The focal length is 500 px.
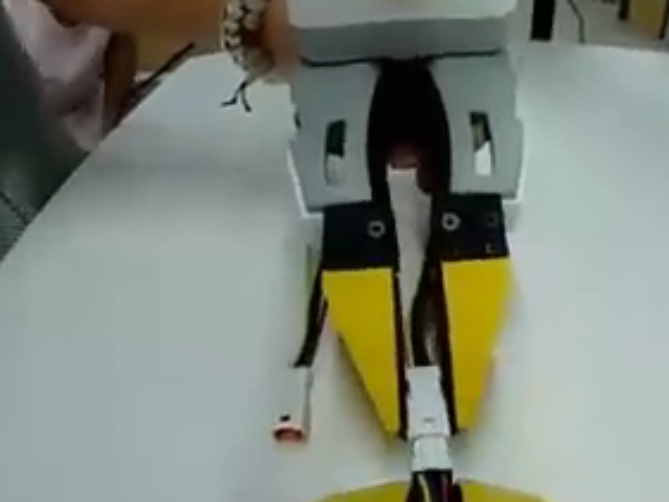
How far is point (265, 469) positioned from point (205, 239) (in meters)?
0.13

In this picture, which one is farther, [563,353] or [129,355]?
[129,355]

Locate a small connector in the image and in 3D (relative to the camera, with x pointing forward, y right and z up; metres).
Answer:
(296,393), at (0.162, -0.013, -0.047)

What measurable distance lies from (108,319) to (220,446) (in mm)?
88

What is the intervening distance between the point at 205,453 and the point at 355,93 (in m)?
0.13

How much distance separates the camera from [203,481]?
0.14 m

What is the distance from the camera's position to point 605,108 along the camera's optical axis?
36.0 cm

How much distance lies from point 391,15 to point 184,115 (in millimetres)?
306

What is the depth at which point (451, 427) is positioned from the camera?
141 millimetres

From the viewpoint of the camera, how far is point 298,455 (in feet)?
0.47

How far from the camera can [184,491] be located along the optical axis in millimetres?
137

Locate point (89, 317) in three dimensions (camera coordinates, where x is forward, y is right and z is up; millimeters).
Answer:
(207, -111, -28)

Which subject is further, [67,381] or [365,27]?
[67,381]

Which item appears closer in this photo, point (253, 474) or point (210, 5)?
point (253, 474)

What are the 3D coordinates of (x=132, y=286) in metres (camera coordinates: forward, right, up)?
(0.221, -0.095, -0.016)

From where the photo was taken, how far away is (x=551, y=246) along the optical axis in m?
0.22

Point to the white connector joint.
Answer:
(427, 405)

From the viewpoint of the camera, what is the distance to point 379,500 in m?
0.10

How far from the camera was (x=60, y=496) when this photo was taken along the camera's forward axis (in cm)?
13.6
